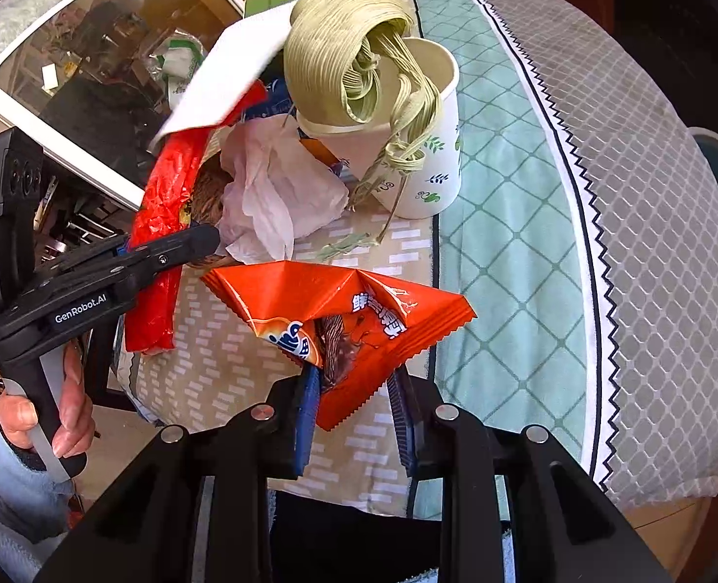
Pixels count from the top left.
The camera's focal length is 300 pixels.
**Question:** What's the front-to-back distance from the spot at column 441, row 94 to the spot at column 370, row 237, relative to the camera? (in centimetres)
**Answer:** 8.6 cm

**Question:** What's the depth to the spot at column 137, row 224? (in centimetres)
**Answer:** 13.3 cm

**Question:** Need depth of the spot at column 454, row 101 from the camera. (in centimetres)
**Answer:** 9.7 cm

**Question:** Which sits in front relative to the camera, the spot at column 169, row 179 or the spot at column 303, row 273?
**Answer:** The spot at column 303, row 273

**Question:** I'd like the distance from the camera to the spot at column 372, row 122. (in centimetres)
**Answer:** 9.0 cm

**Question:** Please compute the straight-line distance between the spot at column 370, row 237 and the spot at column 441, row 94. (in centimetres)
**Answer:** 9.6 cm

